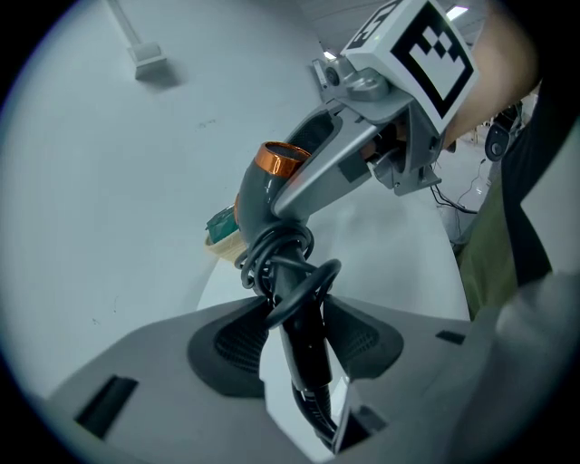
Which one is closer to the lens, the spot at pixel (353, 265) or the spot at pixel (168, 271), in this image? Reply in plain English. When the spot at pixel (353, 265) and the spot at pixel (168, 271) are compared by distance to the camera, the closer is the spot at pixel (353, 265).
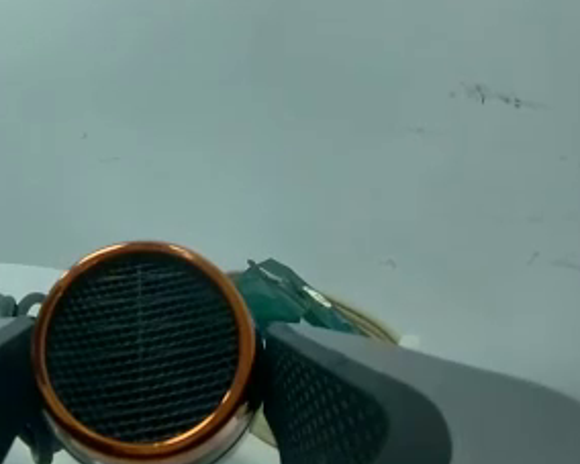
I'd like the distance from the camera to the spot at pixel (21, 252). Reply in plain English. The z-distance from the camera to the spot at pixel (21, 252) is 547 mm.
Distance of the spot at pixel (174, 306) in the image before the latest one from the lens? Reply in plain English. The spot at pixel (174, 306) in the image before the latest one is at a depth of 272 mm.
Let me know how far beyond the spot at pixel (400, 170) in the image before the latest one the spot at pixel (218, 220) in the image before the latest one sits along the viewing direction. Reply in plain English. The depth gap between the spot at pixel (400, 170) in the image before the latest one and the farther spot at pixel (218, 220) in the image before the latest one is 206 mm.
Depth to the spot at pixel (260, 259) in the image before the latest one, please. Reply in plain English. The estimated depth of the spot at pixel (260, 259) in the image before the latest one from the camera is 106 mm.
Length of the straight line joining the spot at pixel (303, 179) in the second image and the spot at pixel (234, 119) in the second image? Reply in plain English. The estimated distance from the spot at pixel (234, 119) in the second image to the spot at pixel (303, 179) in the second image is 114 mm.
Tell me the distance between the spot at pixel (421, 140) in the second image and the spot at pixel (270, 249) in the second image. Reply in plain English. Between the spot at pixel (421, 140) in the second image and the spot at pixel (270, 249) in the second image, the distance is 211 mm.
